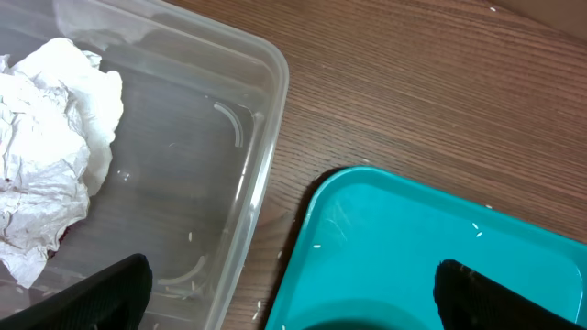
**Question:** To open up the sideways distance to the white tissue at column 60, row 96, should the arm shift right or left as seen by the wrist camera?
A. left
B. right
**Answer:** B.

**Question:** Does the white tissue at column 60, row 96 come after or before the image centre in a left-to-right scan?
A. before
B. after
**Answer:** A.

**Question:** If the image were mirrored left to right before planning, on which side, left or right, would the teal tray at column 386, row 225 appear?
A. left
B. right
**Answer:** A.

